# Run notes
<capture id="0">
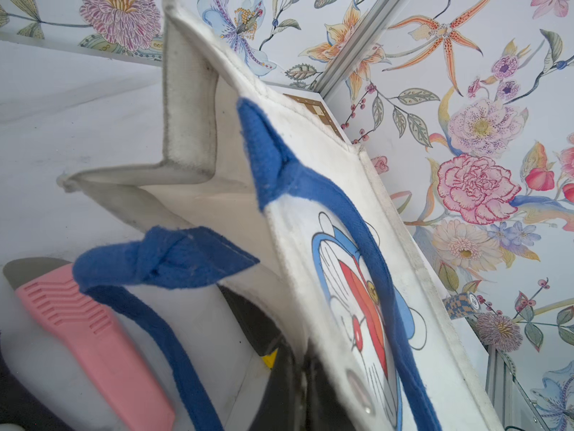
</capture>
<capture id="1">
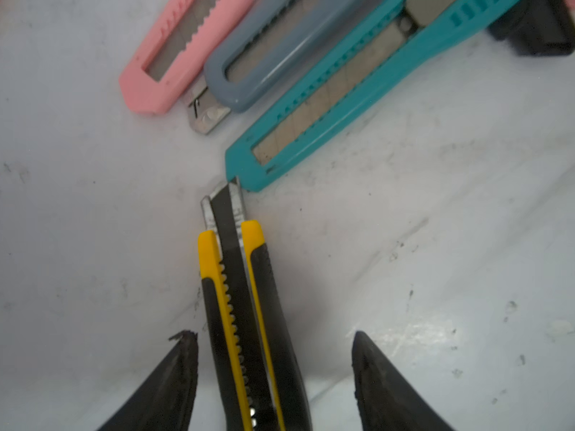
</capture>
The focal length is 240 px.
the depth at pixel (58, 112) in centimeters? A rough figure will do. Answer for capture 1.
~11 cm
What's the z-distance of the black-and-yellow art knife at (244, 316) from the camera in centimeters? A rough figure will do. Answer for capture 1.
~10 cm
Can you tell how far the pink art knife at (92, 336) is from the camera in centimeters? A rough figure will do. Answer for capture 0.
~19 cm
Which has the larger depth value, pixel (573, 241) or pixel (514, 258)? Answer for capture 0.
pixel (514, 258)
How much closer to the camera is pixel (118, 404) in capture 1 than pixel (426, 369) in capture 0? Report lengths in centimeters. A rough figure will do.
8 cm
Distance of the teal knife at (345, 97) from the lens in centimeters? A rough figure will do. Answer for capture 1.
~10 cm
